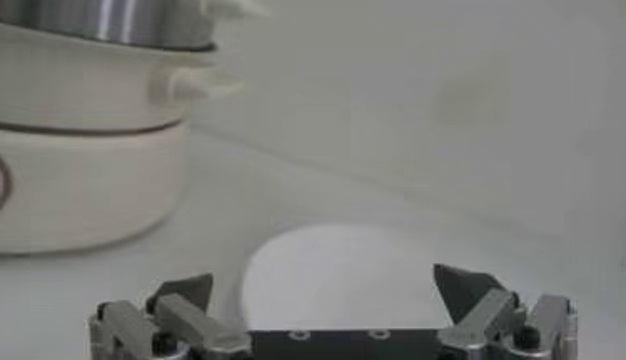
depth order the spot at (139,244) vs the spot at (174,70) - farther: spot at (139,244)
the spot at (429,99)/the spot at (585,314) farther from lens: spot at (429,99)
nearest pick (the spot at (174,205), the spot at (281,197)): spot at (174,205)
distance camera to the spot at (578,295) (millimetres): 552
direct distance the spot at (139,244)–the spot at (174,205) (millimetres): 58
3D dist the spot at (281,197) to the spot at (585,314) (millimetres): 312
